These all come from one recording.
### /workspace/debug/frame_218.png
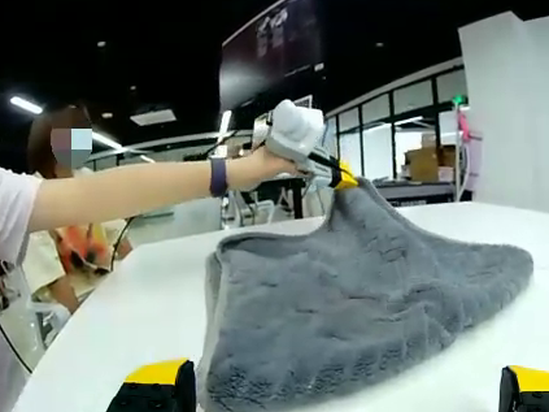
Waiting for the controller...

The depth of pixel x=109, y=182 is 354 mm.
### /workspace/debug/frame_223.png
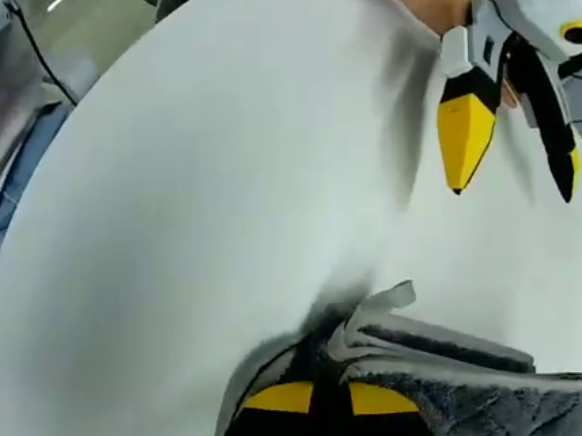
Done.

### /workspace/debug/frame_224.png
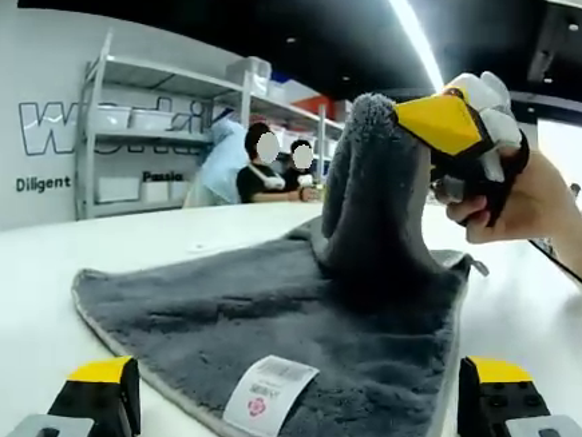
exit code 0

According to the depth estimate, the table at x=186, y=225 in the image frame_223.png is 130 mm from the camera.
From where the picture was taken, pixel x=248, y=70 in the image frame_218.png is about 929 mm away.
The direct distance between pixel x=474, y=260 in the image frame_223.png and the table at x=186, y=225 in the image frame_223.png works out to 186 mm.
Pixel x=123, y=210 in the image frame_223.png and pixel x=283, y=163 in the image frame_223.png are 85 mm apart.
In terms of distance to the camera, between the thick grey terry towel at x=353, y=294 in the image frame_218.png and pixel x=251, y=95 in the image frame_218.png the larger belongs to pixel x=251, y=95 in the image frame_218.png.
